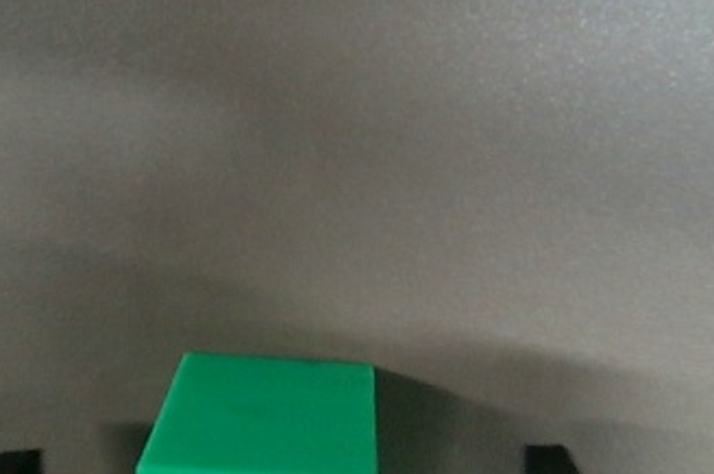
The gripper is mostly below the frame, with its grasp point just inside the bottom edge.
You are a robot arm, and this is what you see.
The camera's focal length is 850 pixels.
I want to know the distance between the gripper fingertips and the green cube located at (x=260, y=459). 0.041 metres.
